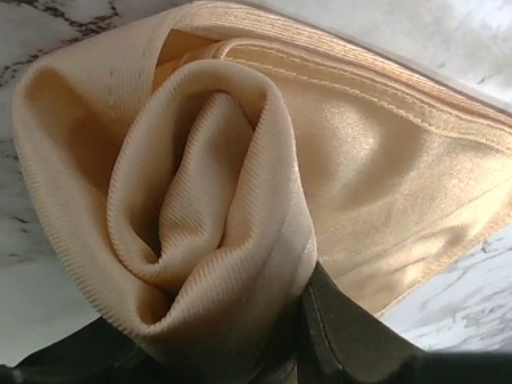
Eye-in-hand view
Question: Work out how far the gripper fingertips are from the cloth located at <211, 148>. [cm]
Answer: Approximately 6.2 centimeters.

